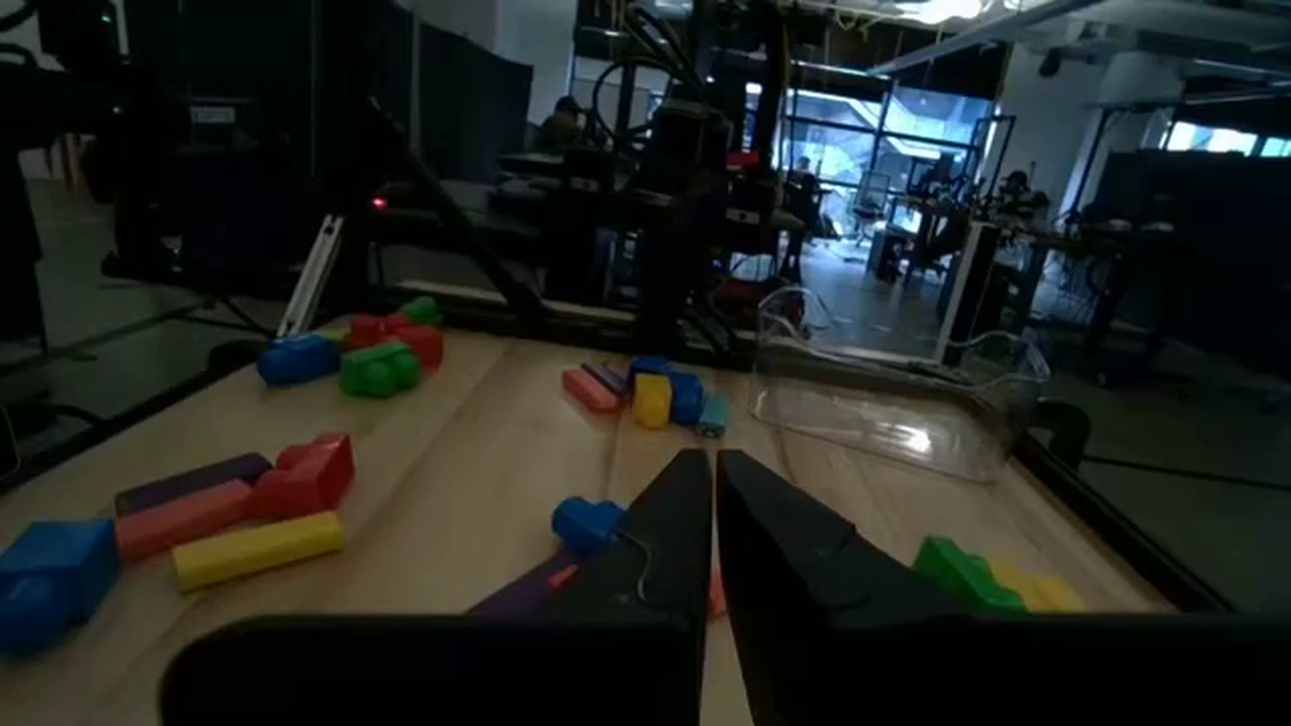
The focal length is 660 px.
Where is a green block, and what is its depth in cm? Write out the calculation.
Pixel: (378, 370)
Opposite edges: (342, 382), (416, 361)
Size in pixels = √((416 − 342)² + (382 − 361)²) = 77 px
True size ≈ 6.2 cm
Distance from the camera = focal length × true size / size in pixels = 660 × 6.2 / 77 = 53.1 cm
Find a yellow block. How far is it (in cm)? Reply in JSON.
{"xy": [239, 553], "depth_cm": 32.9}
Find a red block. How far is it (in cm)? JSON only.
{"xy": [303, 491], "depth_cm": 36.8}
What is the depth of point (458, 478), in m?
0.456
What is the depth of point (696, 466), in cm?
9.8
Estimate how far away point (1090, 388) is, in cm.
439.5
